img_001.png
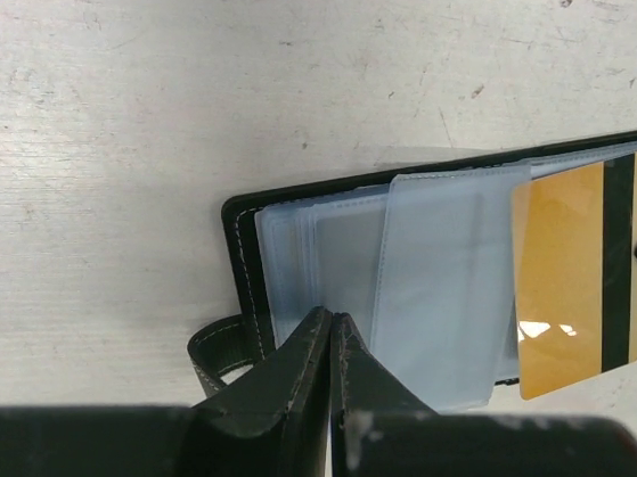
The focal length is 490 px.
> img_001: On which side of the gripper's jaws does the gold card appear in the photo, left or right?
right
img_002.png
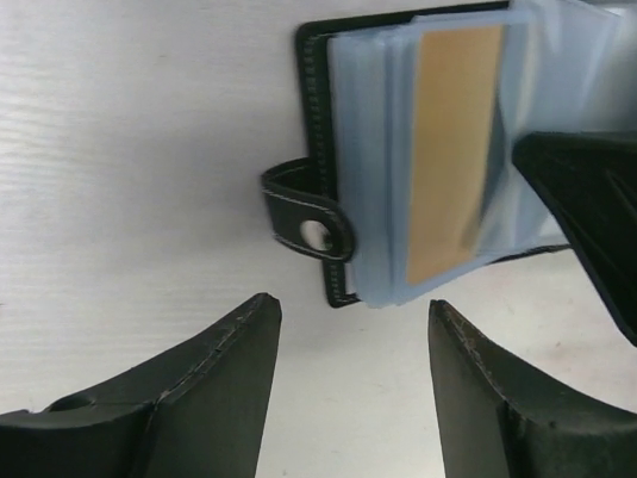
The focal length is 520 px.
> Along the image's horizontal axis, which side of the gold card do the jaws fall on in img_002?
left
